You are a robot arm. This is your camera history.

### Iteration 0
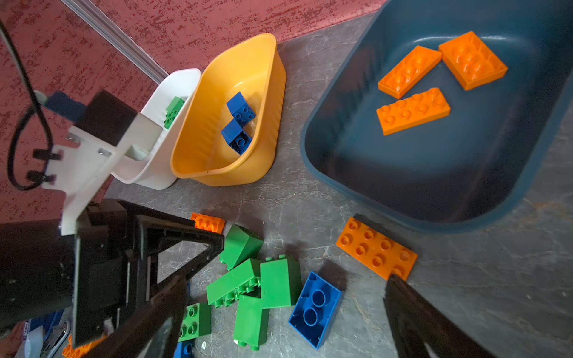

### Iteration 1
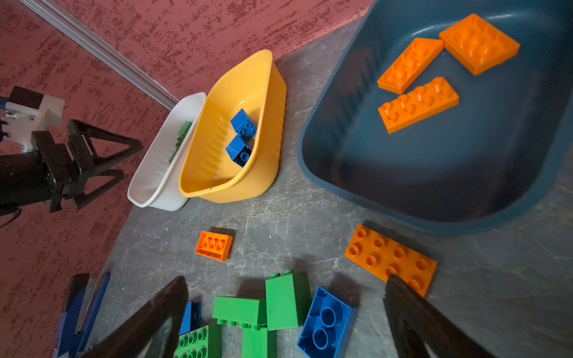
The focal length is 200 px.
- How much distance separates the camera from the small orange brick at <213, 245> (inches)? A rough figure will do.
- 12 in
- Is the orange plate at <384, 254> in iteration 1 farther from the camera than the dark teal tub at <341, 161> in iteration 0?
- No
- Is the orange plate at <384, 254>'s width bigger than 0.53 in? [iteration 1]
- Yes
